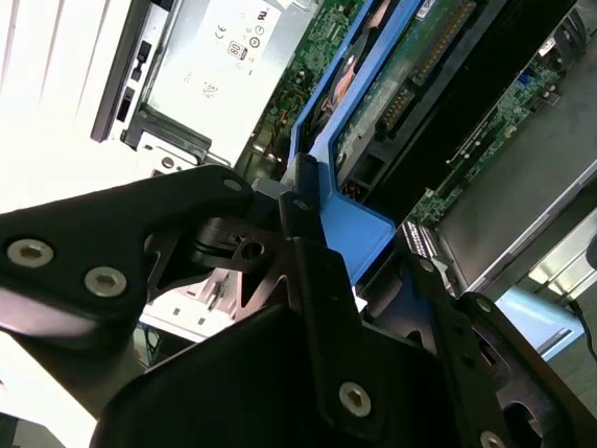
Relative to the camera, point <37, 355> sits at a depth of 6.5 centimeters.
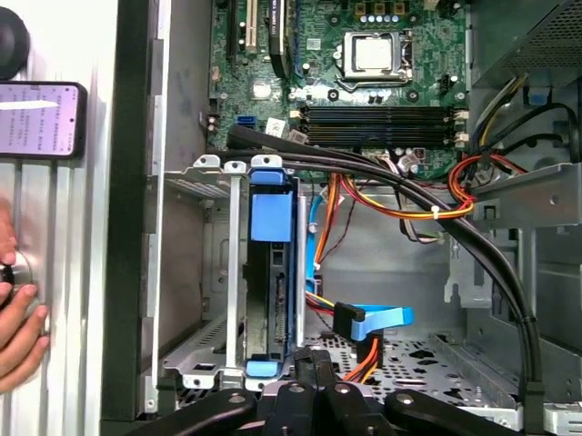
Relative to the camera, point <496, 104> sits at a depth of 31.9 centimeters.
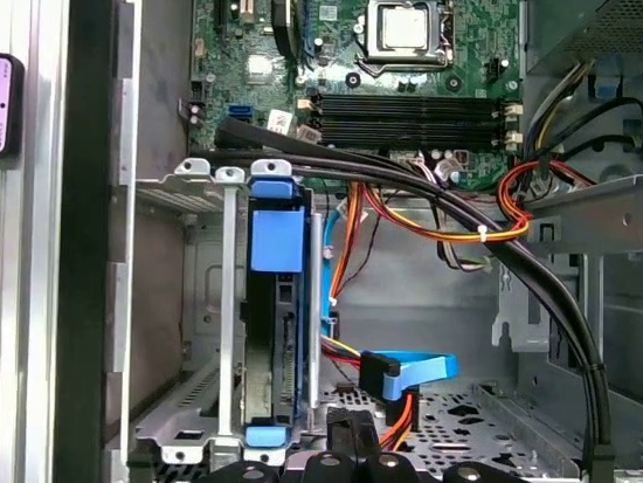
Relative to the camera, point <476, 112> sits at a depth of 33.9 centimeters.
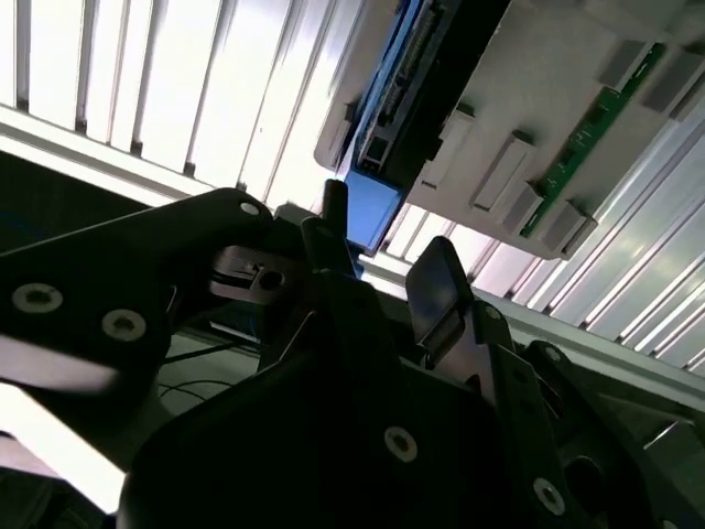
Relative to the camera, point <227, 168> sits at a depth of 32.2 centimeters.
